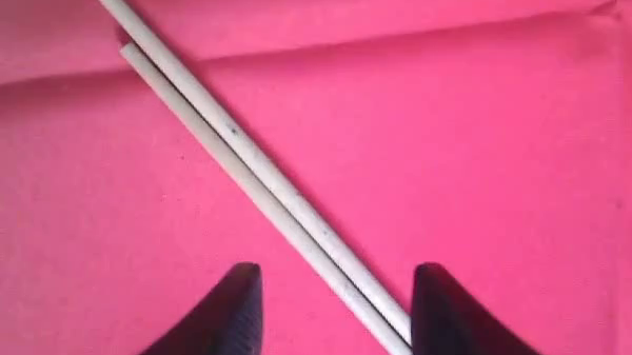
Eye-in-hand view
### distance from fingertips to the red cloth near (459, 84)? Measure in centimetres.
9.9

